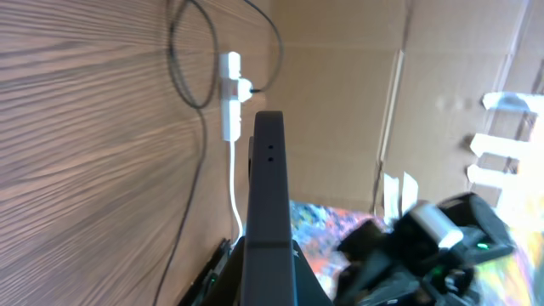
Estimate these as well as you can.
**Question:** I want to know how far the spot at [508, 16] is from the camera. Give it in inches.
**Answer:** approximately 31.0in

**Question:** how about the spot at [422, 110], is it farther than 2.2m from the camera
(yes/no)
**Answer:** no

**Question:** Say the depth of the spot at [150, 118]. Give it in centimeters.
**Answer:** approximately 40.8cm

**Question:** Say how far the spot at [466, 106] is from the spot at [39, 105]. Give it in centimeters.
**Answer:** approximately 105.2cm

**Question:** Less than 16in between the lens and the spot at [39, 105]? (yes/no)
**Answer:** yes

